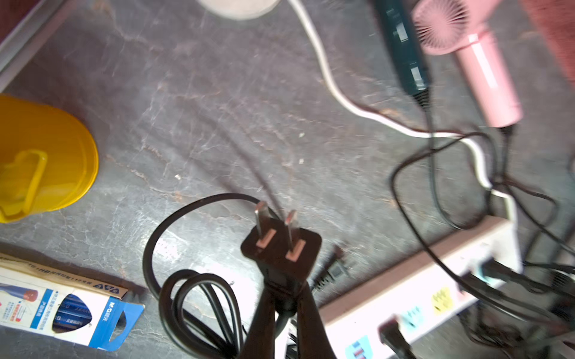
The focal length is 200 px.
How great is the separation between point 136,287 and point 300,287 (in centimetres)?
22.5

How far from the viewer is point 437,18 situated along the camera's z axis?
228mm

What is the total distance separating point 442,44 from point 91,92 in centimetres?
38.5

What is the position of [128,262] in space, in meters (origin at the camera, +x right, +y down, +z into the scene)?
(-0.162, 0.081, 0.208)

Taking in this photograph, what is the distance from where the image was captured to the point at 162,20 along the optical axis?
0.20m

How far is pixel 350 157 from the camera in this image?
0.840 ft

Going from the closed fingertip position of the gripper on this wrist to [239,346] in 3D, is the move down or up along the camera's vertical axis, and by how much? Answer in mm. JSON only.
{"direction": "down", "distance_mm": 31}

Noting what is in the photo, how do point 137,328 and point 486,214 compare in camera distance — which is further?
point 486,214

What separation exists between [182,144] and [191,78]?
2.56 inches

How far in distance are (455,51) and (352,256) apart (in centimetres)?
28.5

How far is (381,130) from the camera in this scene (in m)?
0.26

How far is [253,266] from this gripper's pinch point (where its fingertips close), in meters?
0.15

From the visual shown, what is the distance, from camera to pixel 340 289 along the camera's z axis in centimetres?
26.5

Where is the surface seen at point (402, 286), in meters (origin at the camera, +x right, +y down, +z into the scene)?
(0.144, 0.125, 0.249)

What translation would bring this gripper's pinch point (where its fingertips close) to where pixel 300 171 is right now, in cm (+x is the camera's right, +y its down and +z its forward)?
(1.8, -5.8, 14.8)

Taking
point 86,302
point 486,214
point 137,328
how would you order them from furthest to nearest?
point 486,214 > point 137,328 > point 86,302

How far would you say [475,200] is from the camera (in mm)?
305

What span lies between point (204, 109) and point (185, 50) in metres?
0.06

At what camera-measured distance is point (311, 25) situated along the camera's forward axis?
0.23 metres

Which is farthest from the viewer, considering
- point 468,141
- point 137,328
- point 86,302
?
point 468,141

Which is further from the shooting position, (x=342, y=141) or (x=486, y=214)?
(x=486, y=214)

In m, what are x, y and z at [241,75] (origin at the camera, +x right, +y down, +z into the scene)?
(-0.048, -0.106, 0.222)

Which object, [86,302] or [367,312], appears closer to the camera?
[86,302]

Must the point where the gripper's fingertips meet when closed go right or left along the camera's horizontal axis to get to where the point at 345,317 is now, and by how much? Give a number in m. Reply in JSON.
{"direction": "right", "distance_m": 0.069}

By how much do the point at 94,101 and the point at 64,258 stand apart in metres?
0.15

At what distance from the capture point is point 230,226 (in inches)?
9.00

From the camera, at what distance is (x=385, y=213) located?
272 millimetres
